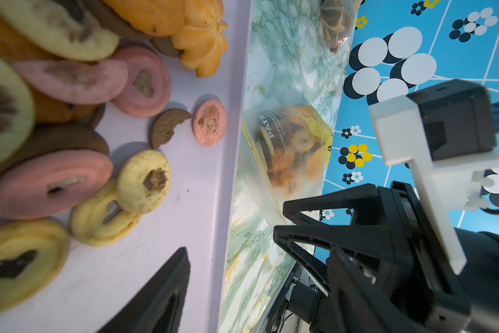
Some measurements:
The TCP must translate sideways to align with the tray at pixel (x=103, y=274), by 3.1 in to the left.
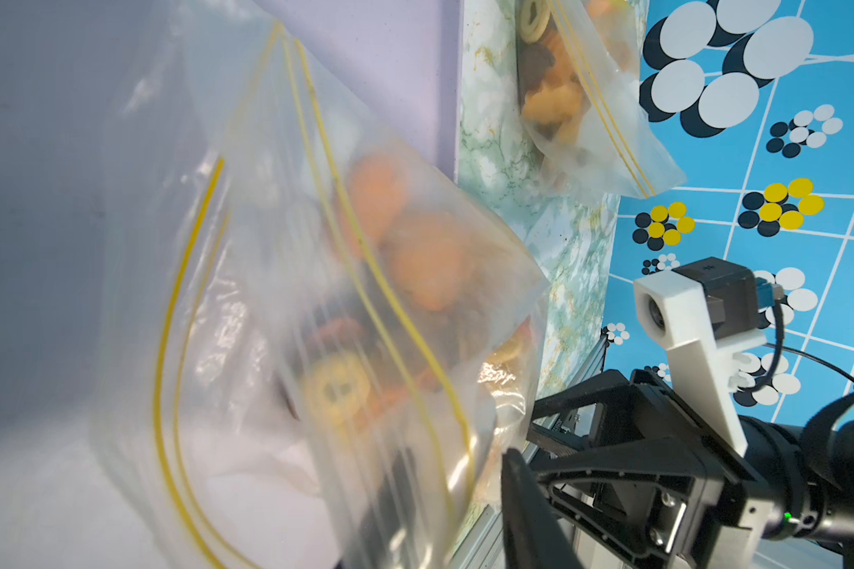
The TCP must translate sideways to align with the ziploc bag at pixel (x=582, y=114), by 3.5 in to the right.
